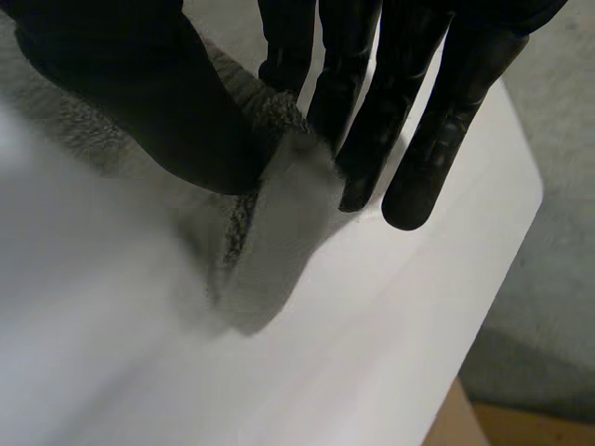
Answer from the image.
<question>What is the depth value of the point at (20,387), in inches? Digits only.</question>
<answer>5.9</answer>
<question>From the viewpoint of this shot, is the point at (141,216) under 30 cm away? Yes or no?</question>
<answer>yes</answer>
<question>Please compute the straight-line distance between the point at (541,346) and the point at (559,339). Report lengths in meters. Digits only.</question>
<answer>0.045</answer>
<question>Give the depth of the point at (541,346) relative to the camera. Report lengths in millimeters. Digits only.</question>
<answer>798</answer>
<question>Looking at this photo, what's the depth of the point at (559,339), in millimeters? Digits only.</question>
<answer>764</answer>
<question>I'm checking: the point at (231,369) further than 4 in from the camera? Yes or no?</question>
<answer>yes</answer>
